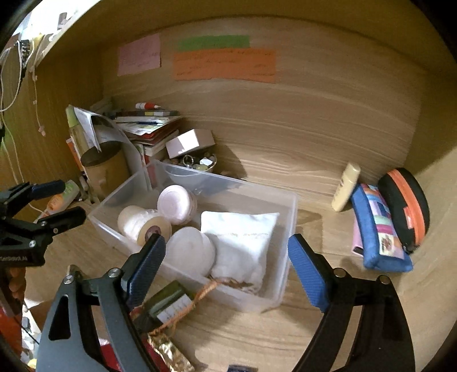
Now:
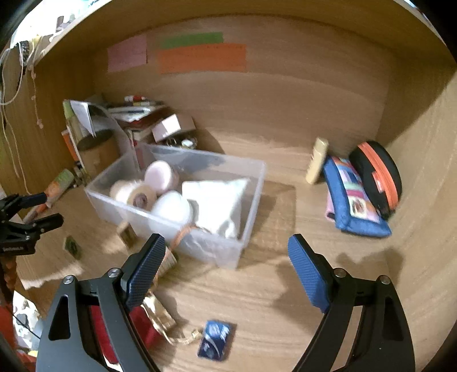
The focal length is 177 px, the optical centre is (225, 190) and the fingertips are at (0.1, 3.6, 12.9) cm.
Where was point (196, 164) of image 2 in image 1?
[216, 187]
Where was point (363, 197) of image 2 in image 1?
[392, 232]
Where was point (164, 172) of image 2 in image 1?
[180, 199]
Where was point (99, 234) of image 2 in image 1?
[106, 262]
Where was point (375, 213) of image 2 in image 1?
[401, 249]
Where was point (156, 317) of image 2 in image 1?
[173, 363]
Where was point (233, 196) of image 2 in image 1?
[261, 235]
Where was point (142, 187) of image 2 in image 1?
[155, 218]
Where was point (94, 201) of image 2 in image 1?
[100, 229]
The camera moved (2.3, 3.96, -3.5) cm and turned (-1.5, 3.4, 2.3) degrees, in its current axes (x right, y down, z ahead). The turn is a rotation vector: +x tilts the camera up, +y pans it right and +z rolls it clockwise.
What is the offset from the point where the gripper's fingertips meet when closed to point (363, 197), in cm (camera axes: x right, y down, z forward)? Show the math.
In image 1: (392, 232)
Lens distortion: too large to triangulate
Depth ≈ 22.9 cm
Right of the camera ≈ 23.0 cm
Down from the camera ≈ 1.1 cm
From the fingertips = (right, down, depth) − fingertips = (23.0, 1.1, 22.9) − (0.1, 3.6, 12.9) = (22.9, -2.5, 10.0) cm
Would the fingertips close on that exact spot? no
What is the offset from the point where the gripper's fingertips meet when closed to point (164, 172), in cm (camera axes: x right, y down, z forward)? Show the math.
In image 1: (180, 199)
Lens distortion: small
Without the rotation = (180, 199) rotated by (1.5, -3.4, -2.3) degrees = (169, 197)
Shift in y = 197 − 172 = 25 px
Pixels from centre = 197 − 190 = 7 px
Depth = (focal length × move down − pixels from centre × move ahead) / shift = (177 × 3.96 − 7 × (-3.5)) / 25 = (700.92 − (-24.5)) / 25 = 725.42 / 25 = 29.0 cm
Right of the camera ≈ -10.6 cm
Down from the camera ≈ -3.0 cm
From the fingertips = (right, down, depth) − fingertips = (-10.6, -3.0, 29.0) − (0.1, 3.6, 12.9) = (-10.7, -6.6, 16.1) cm
Would the fingertips close on that exact spot? no
